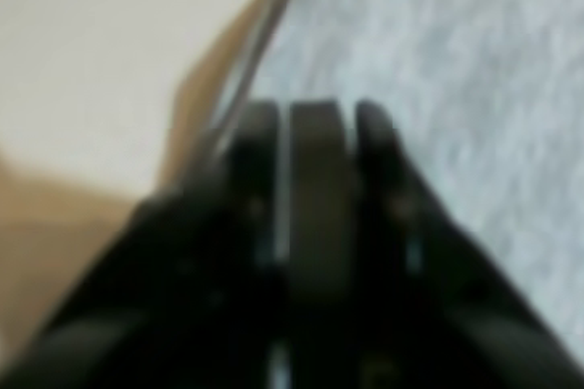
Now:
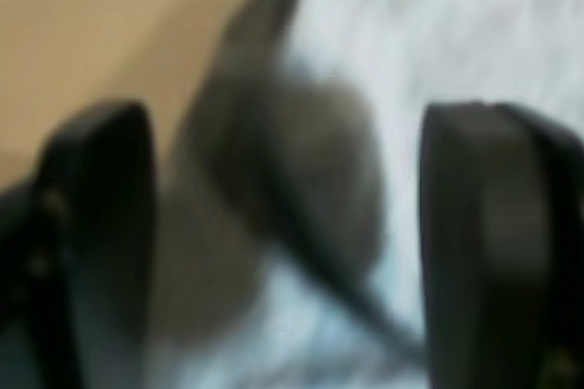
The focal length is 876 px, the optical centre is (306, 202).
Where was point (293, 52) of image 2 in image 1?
hidden
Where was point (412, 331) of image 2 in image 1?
out of view
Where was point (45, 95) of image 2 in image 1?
out of view
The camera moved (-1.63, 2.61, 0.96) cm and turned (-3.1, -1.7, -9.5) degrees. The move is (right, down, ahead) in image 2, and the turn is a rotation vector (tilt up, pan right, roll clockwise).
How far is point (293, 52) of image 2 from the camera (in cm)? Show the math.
In image 1: hidden, so can't triangulate
Estimated depth ≈ 16.1 cm
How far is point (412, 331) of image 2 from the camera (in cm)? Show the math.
In image 1: out of view, so can't triangulate
Estimated depth ≈ 15.5 cm
